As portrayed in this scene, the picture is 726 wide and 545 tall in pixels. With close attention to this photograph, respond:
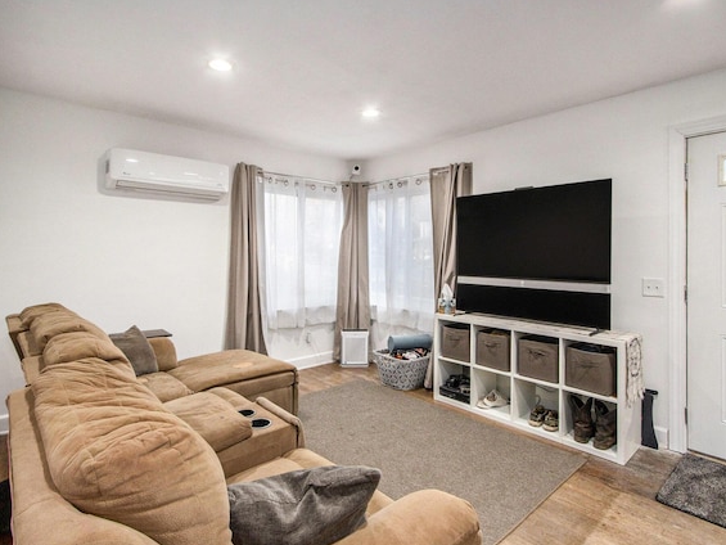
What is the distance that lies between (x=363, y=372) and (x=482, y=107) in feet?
9.94

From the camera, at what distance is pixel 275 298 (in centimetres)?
457

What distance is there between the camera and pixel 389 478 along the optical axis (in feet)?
8.09

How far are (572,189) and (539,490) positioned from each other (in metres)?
2.06

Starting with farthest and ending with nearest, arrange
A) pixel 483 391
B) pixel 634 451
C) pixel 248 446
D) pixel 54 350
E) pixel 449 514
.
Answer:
pixel 483 391
pixel 634 451
pixel 248 446
pixel 54 350
pixel 449 514

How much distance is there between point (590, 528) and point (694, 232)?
6.63 feet

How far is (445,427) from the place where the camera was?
10.5ft

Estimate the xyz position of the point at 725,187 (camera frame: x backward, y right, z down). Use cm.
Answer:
(-265, 232, -55)

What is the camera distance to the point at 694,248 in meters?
2.77

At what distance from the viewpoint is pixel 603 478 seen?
250 centimetres

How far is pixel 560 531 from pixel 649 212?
7.17ft

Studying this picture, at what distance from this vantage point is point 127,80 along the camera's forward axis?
2822 mm

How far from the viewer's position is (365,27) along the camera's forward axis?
2.15m

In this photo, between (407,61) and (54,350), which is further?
(407,61)

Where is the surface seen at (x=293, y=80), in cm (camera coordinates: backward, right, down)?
(-280, -47, -130)

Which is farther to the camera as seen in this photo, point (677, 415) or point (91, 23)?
point (677, 415)

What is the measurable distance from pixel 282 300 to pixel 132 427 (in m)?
3.81

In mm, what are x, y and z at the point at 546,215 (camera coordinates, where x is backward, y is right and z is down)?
(-3208, 1426, -443)

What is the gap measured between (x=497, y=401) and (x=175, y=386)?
253cm

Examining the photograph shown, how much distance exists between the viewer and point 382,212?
4.97m

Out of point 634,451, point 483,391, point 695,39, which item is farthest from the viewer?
point 483,391

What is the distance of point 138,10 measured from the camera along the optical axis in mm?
2020

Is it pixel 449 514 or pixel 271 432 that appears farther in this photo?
pixel 271 432
